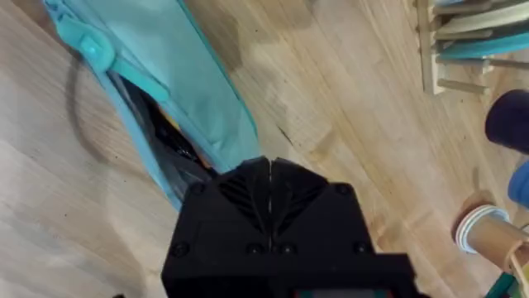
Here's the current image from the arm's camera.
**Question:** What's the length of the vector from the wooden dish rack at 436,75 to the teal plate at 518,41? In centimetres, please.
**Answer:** Roughly 9.5 cm.

